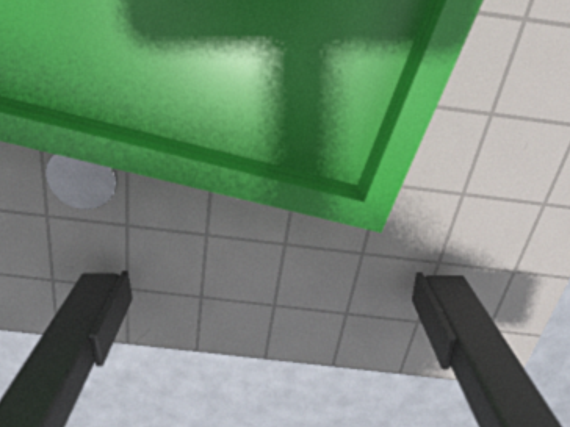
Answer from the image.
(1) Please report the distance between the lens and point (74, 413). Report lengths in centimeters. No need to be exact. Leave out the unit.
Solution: 158
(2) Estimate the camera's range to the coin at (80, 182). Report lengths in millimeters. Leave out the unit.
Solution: 111
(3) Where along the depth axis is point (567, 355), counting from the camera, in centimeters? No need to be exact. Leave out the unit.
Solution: 148
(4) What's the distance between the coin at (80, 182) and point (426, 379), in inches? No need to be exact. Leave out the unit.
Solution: 63
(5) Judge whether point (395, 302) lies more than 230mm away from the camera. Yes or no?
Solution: no
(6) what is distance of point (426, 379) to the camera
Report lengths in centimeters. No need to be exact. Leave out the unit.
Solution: 153
